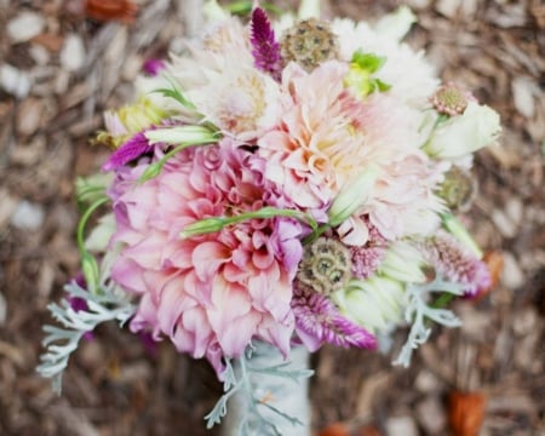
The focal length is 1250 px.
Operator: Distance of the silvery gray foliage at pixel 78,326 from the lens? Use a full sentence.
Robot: From the viewpoint of this photo, the silvery gray foliage at pixel 78,326 is 31.0 inches away.
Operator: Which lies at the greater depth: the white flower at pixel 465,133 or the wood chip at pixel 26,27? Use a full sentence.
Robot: Out of the white flower at pixel 465,133 and the wood chip at pixel 26,27, the one further from the camera is the wood chip.
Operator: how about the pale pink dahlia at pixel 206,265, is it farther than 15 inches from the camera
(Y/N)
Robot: Y
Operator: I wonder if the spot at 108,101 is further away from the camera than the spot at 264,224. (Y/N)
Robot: Y
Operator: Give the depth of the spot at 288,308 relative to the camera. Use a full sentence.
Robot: The distance between the lens and the spot at 288,308 is 29.3 inches.
